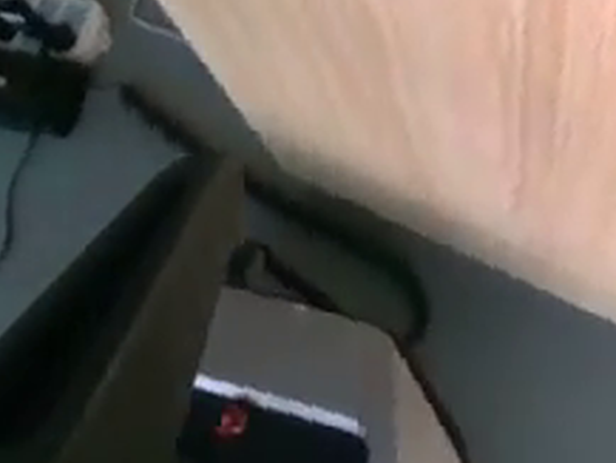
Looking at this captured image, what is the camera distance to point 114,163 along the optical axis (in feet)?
4.170

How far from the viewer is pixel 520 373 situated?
3.413 feet

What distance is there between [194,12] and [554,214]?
12.99 inches

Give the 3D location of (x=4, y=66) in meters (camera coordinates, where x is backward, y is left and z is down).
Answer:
(-1.321, 0.377, -0.212)

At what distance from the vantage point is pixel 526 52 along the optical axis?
50.7 centimetres

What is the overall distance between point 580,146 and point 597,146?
17 millimetres

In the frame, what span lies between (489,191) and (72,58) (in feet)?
2.291

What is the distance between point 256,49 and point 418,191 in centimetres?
25.9

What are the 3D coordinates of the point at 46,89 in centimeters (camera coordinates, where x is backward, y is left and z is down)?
(-129.9, 32.1, -18.1)

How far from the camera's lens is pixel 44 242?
4.143 feet

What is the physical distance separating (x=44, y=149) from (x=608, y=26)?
0.990 meters

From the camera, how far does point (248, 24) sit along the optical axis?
2.290 ft

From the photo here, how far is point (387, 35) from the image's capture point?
1.932ft

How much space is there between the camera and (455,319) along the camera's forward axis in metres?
1.080

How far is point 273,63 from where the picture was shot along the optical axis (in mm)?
766

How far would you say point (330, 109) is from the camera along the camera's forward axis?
80.8 centimetres

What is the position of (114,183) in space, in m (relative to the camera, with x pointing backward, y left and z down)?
(-1.264, 0.233, -0.060)
